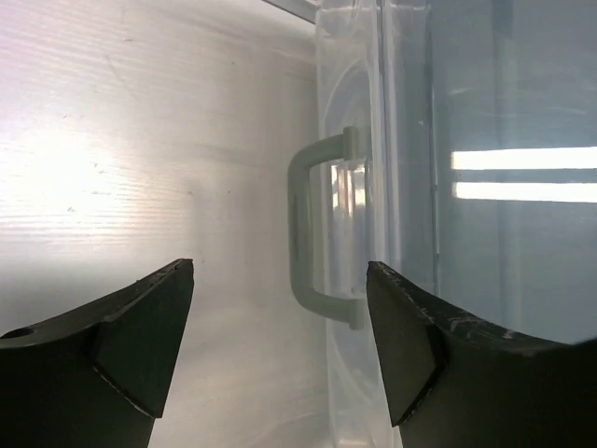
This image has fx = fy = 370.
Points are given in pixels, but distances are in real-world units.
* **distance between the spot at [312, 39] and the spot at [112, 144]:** 9.7 inches.
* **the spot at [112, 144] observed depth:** 11.0 inches.
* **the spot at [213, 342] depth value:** 12.9 inches.
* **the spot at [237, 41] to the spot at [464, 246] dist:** 11.2 inches.
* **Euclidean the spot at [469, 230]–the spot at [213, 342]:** 9.9 inches.
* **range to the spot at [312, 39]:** 15.7 inches.
